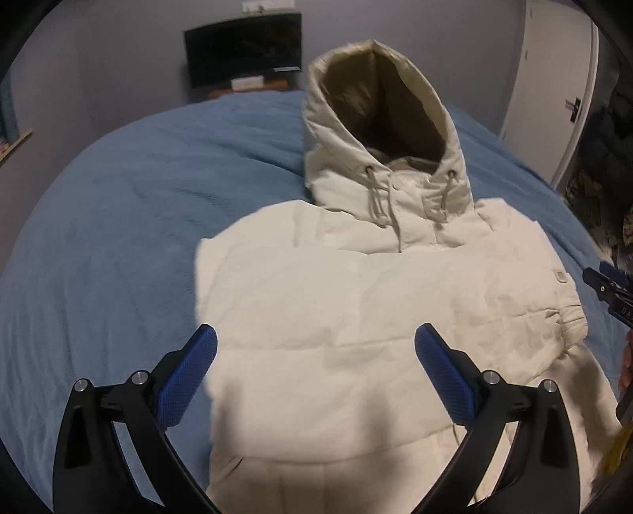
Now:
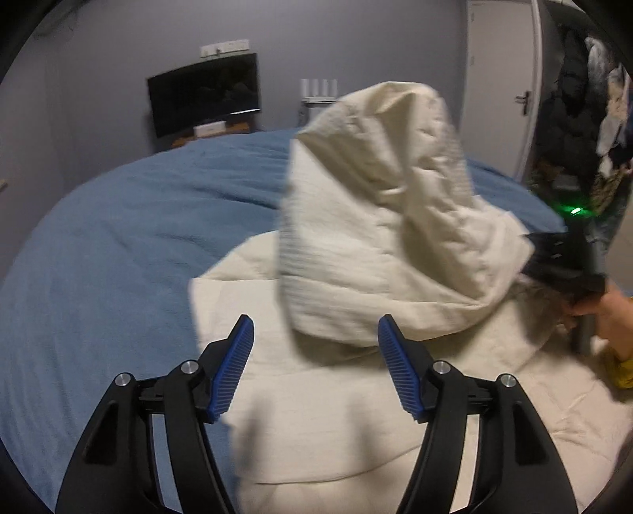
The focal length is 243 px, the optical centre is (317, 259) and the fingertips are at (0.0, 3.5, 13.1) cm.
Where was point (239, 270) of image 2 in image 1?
[249, 236]
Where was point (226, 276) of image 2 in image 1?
[234, 241]
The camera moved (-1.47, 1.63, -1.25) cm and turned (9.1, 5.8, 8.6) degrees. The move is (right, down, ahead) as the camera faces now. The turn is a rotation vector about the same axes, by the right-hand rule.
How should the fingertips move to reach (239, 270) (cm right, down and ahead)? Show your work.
Match in image 1: (249, 236)
Lens distortion: small
Corrected for the turn = (249, 236) rotated by (-9.1, -5.8, -8.6) degrees = (222, 287)
Parallax in x = 222 - 239 = -17 px
Pixels from centre = 222 - 317 = -95 px
Depth = (focal length * move right - pixels from centre * move ahead) / parallax = (243 * (-1.47) - (-95) * (-1.25)) / (-17) = (-357.21 - 118.75) / (-17) = -475.96 / (-17) = 28.0 cm
Right of the camera: about -9.2 cm
Down from the camera: about 1.3 cm
From the fingertips = (right, down, depth) - fingertips = (-9.2, 1.3, 28.0) - (0.0, 3.5, 13.1) = (-9.2, -2.2, 14.9) cm
If I closed now, would that point be between the fingertips? no
